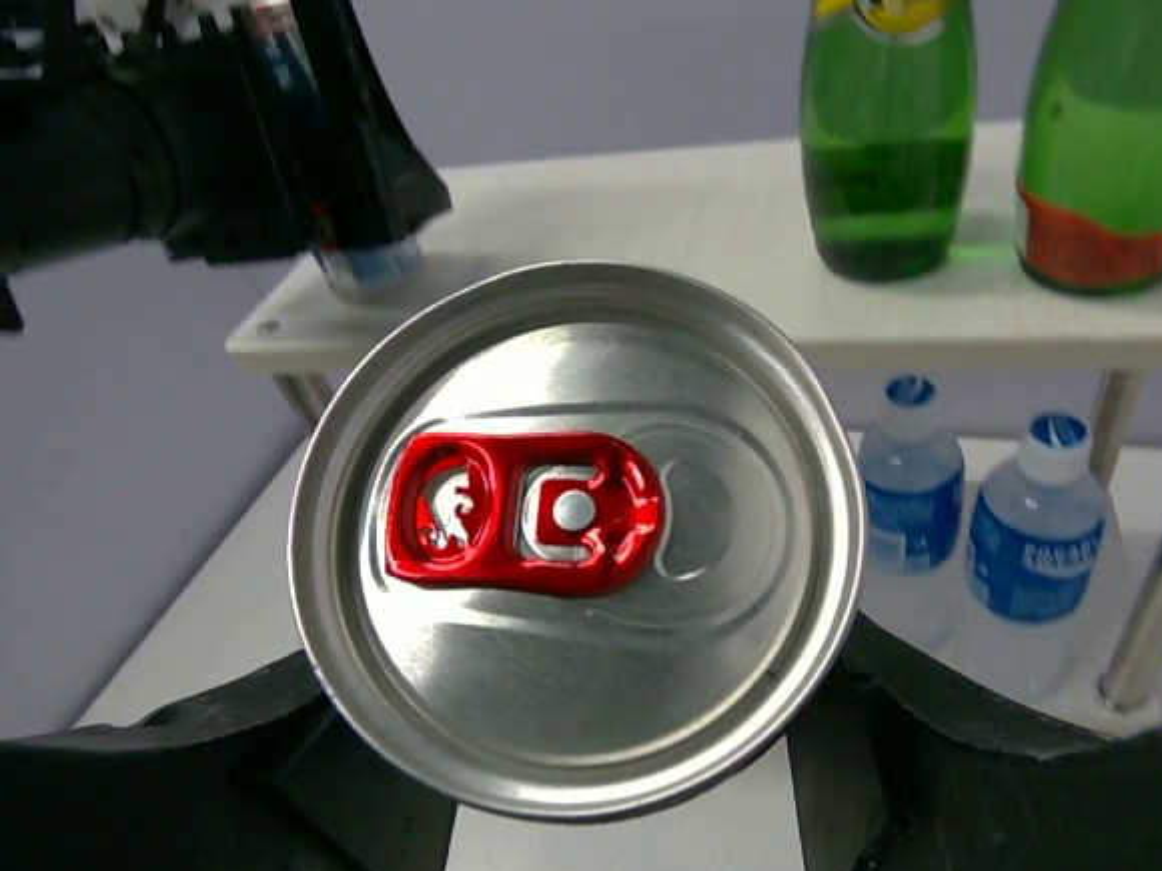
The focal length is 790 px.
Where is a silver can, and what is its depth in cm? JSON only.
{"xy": [575, 519], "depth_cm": 7.4}
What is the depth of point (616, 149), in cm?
63.4
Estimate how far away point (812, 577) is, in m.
0.077
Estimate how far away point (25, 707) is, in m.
0.659
